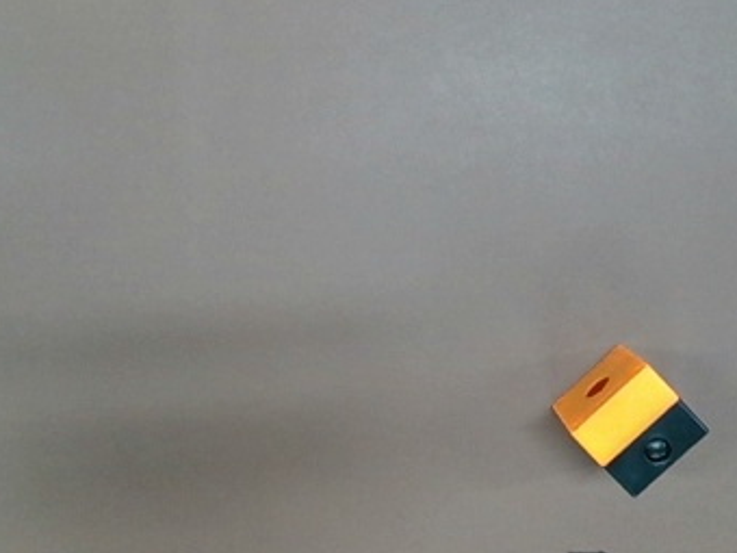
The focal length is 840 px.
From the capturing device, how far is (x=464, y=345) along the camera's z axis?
64.9cm

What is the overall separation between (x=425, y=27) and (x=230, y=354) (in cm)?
29.0

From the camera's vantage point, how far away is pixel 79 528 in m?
0.678

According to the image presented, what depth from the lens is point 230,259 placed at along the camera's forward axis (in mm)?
646

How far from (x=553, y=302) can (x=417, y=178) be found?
0.141 meters

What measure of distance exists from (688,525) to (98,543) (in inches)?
18.53

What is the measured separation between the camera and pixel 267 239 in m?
0.643

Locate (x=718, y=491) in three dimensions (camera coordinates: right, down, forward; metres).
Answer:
(0.275, 0.169, 0.657)

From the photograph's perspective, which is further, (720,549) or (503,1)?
(720,549)

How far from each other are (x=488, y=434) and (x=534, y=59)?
0.289m

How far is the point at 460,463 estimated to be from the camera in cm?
66.1

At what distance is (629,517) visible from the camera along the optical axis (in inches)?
26.06

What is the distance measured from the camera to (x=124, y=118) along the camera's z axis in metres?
0.635

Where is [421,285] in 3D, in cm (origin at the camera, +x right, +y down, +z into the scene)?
(4.1, 0.6, 64.4)

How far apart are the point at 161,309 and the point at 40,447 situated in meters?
0.151

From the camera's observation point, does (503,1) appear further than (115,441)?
No

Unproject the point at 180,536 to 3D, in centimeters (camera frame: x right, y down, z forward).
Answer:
(-15.0, 20.8, 67.6)

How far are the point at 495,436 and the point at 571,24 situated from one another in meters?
0.318

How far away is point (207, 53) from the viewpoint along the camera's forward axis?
62.7 cm

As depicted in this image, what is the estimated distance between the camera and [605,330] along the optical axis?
644 mm
